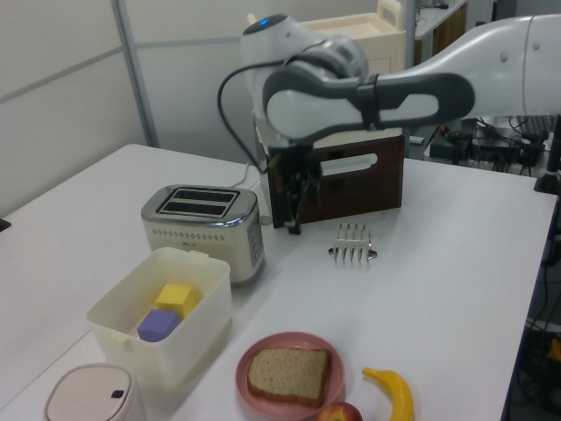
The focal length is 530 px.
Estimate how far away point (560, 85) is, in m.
0.556
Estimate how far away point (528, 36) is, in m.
0.565
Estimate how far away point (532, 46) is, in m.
0.560
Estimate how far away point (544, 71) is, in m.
0.557
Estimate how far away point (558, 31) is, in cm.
55.2
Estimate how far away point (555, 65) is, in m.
0.550
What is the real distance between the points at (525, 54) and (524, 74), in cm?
2.0
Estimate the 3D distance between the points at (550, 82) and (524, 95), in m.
0.029
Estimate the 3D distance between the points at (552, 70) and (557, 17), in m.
0.062
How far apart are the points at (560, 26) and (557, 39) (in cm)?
1.5
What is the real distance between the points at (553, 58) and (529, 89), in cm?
3.8
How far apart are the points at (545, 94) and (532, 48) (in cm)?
5.0
